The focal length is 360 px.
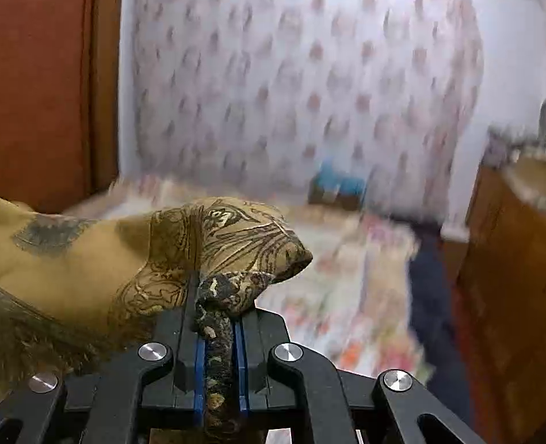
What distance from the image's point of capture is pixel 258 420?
82 mm

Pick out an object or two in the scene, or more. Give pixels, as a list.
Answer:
- cloth (3, 261)

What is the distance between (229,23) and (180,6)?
14.23 inches

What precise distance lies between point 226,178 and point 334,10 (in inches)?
51.06

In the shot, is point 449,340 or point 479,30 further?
point 479,30

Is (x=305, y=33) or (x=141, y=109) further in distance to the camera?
(x=141, y=109)

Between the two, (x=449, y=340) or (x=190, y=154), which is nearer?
(x=449, y=340)

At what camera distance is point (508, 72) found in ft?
5.598

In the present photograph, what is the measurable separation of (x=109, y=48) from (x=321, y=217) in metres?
1.663

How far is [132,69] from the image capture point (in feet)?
7.116

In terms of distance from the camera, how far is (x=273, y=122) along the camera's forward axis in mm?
2162

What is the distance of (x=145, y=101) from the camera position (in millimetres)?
2252

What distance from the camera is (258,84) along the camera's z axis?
2.079 metres

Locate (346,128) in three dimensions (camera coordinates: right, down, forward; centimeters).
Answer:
(45.5, -55.6, 209.5)

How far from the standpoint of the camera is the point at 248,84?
6.864 ft

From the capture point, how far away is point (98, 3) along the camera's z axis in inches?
45.70

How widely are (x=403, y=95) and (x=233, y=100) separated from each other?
1056mm

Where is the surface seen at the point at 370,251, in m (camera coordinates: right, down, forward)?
(0.377, 0.118, 1.335)
